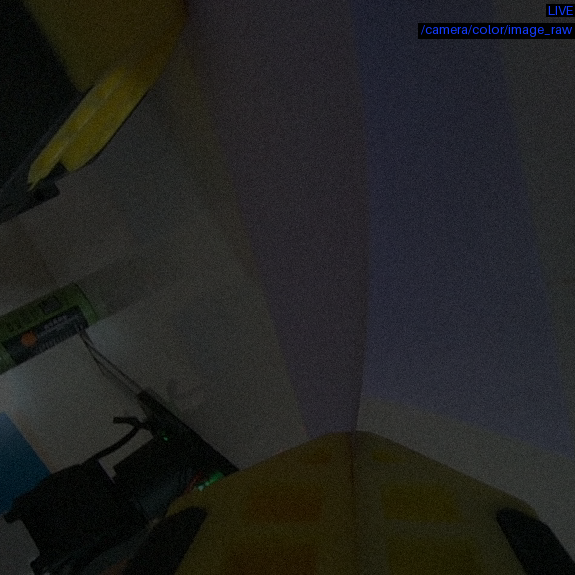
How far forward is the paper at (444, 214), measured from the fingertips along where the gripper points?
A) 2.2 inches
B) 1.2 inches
B
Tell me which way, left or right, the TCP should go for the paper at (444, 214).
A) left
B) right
B
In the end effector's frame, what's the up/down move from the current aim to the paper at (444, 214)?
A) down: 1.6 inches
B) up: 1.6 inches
B
